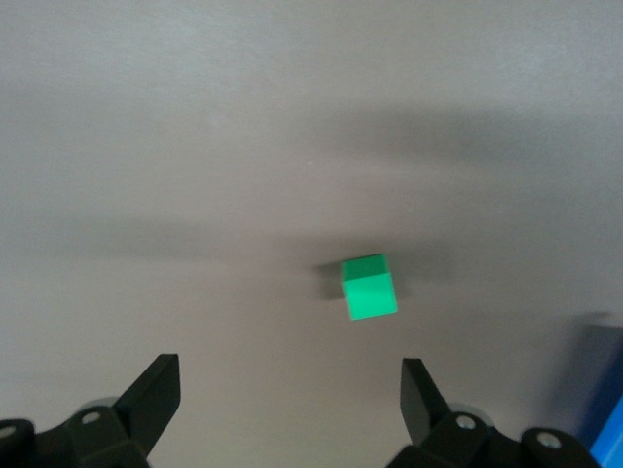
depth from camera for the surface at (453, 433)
About 10.0 cm.

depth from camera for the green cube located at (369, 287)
About 27.0 cm.

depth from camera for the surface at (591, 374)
About 33.4 cm.

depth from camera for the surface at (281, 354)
About 33.4 cm.

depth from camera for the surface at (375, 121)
About 25.9 cm.

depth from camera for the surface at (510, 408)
About 35.1 cm.

